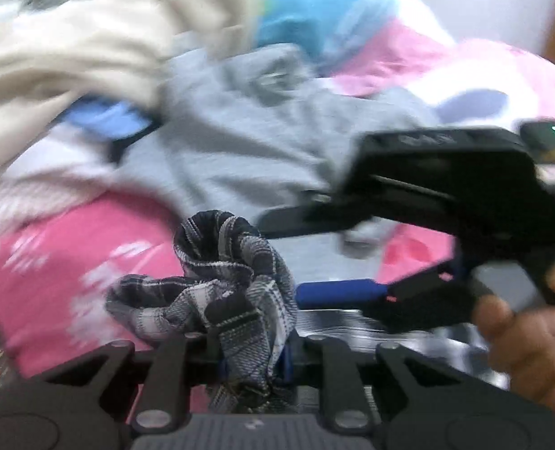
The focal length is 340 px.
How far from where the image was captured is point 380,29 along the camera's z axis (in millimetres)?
567

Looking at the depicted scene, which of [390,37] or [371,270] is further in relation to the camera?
[390,37]

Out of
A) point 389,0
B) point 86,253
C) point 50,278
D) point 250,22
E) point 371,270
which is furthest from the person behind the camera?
point 389,0

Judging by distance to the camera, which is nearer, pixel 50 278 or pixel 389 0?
pixel 50 278

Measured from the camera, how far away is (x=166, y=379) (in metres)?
0.073

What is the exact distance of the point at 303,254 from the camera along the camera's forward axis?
367mm

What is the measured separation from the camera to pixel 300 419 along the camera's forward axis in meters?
0.060

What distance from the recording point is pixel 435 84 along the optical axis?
0.462 metres

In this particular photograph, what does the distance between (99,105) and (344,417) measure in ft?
1.270

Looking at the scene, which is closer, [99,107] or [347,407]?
[347,407]

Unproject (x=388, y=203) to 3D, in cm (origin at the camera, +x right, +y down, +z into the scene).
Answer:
(4.0, -0.8, 11.7)

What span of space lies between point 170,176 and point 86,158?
109 millimetres

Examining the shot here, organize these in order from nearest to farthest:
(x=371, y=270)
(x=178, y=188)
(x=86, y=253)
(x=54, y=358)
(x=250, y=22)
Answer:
(x=54, y=358), (x=86, y=253), (x=178, y=188), (x=371, y=270), (x=250, y=22)

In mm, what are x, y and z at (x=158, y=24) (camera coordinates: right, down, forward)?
(-158, -283, 385)

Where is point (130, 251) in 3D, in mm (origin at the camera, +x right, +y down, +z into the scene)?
(-146, 25, 313)

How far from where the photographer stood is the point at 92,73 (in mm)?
308

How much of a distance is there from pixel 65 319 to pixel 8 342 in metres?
0.057

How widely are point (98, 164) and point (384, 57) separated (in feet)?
1.781

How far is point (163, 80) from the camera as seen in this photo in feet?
1.144

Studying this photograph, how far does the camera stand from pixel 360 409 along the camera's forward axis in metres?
0.062

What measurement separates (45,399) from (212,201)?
0.934 feet

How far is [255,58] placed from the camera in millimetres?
448

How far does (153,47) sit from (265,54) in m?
0.165
